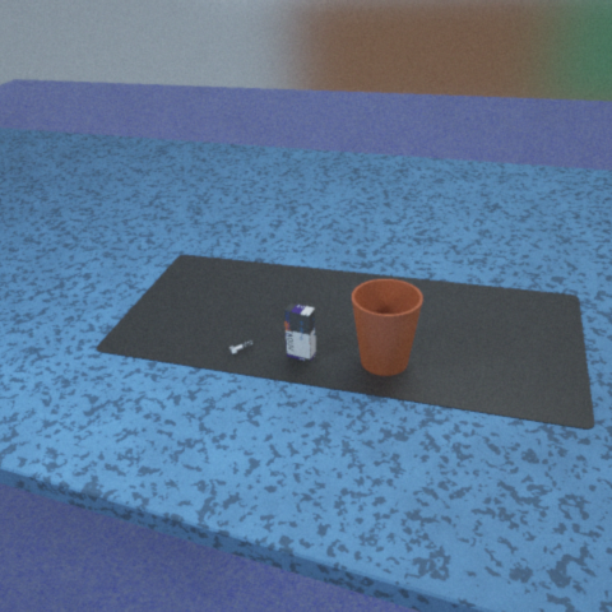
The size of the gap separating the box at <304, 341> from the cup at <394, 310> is 4.5 cm.
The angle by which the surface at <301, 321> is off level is 89 deg.
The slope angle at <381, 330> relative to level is 82 deg.
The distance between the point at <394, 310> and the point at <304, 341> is 10.9 cm.
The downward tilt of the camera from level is 33 deg.
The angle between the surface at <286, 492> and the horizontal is 0 deg.
